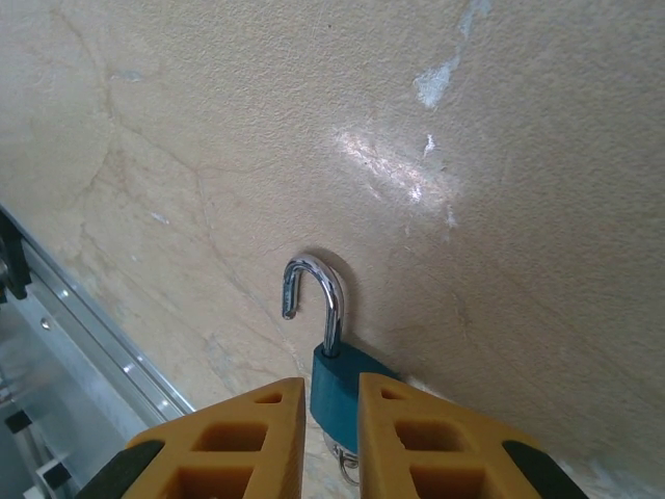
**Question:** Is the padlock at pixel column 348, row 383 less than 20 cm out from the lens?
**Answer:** Yes.

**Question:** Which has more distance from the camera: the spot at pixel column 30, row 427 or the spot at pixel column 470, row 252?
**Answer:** spot at pixel column 30, row 427

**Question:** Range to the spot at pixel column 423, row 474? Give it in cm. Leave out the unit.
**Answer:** 6.0

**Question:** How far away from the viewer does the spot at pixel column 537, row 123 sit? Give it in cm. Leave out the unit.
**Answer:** 6.2

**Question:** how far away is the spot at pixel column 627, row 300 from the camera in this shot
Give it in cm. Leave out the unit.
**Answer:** 6.4

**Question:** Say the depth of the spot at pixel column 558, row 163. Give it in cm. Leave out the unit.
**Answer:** 6.3

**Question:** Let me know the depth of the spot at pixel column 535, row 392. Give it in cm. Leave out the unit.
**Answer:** 8.0

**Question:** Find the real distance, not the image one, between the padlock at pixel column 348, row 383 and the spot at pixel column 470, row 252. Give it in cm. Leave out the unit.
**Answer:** 4.4

